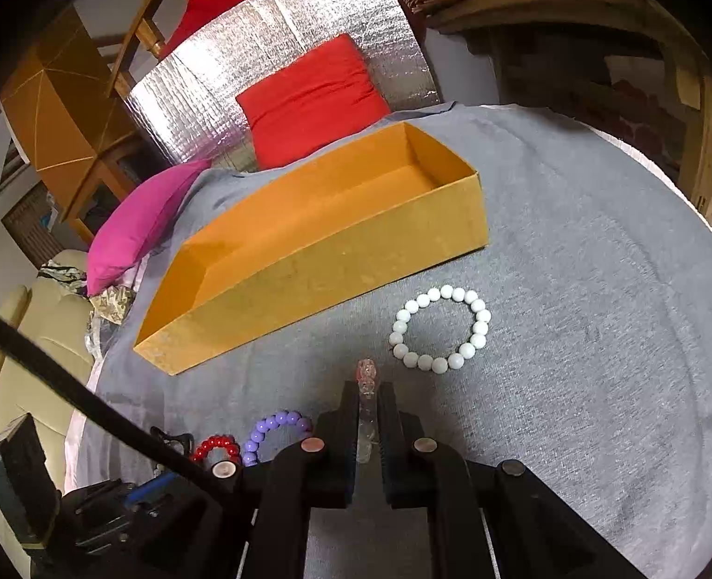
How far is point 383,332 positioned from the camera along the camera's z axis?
0.196m

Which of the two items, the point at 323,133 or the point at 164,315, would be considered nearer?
the point at 164,315

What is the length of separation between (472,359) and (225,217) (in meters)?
0.360

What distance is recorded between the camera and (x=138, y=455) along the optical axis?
22.2 centimetres

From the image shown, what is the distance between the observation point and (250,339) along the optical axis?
0.813 ft

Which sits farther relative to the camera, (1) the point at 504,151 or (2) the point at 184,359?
(1) the point at 504,151

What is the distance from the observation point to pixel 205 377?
25.0 cm

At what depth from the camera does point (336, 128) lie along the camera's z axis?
0.673 meters

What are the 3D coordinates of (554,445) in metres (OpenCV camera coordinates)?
(0.101, 0.077, 0.103)

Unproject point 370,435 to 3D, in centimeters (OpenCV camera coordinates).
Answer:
(0.6, 6.5, 11.6)

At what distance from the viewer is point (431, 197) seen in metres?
0.172

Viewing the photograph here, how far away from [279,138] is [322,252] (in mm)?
689

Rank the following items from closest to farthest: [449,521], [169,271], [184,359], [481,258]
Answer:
[449,521], [481,258], [184,359], [169,271]

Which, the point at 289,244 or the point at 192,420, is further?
the point at 289,244

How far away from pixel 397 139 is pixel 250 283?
255 millimetres

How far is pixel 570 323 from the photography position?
14.0 cm

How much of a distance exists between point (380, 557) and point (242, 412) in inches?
5.94

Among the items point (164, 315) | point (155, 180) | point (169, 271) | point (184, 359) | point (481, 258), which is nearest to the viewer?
point (481, 258)

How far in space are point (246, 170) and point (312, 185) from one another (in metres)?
0.783

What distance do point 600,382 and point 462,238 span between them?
0.446 ft

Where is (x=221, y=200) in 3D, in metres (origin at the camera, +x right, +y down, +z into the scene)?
(-0.307, -0.208, 0.583)

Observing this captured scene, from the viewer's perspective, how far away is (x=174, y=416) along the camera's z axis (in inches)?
9.36

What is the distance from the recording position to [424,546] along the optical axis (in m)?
0.096
